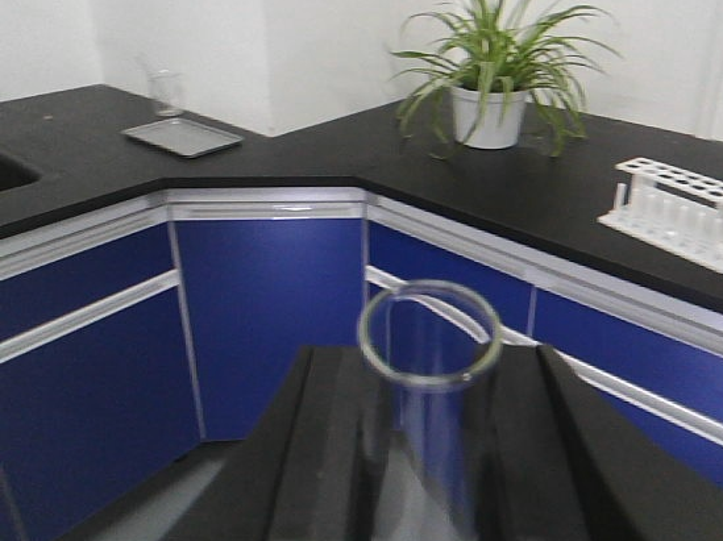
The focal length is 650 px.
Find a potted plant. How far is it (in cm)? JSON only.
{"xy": [495, 61], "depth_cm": 127.9}
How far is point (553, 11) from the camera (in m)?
1.651
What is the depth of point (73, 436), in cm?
120.6
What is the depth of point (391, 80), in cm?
170.0
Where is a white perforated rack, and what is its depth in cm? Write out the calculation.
Pixel: (686, 227)
Edge pixels: (672, 252), (698, 173)
Apparent size = sqrt((698 - 672)^2 + (252 - 173)^2) = 83 px
Physical size ≈ 13.2 cm
Depth = focal length * physical size / apparent size = 650 * 13.2 / 83 = 103.4 cm
